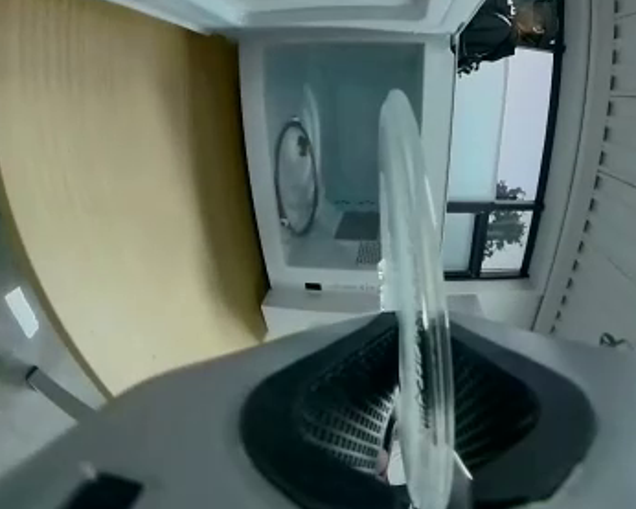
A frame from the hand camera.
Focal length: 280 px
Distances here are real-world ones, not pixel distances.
Compute the norm of the vector from the spot at (x=339, y=434) to the spot at (x=164, y=283).
roughly 9.2 inches

How far is the spot at (x=467, y=116) from me, looking through this camera?
roughly 70.4 inches

The spot at (x=585, y=151) or the spot at (x=164, y=283), farther from camera?
the spot at (x=585, y=151)

How far is the spot at (x=278, y=37) from where the picture was taken?
roughly 9.6 inches

Which of the spot at (x=339, y=434) and the spot at (x=276, y=272) is the camera farther from?
the spot at (x=276, y=272)

Depth of the spot at (x=149, y=113) from the viewer?
roughly 8.3 inches

In three-dimensional space, how far apart are the spot at (x=467, y=116) and the spot at (x=276, y=272)?
roughly 84.6 inches

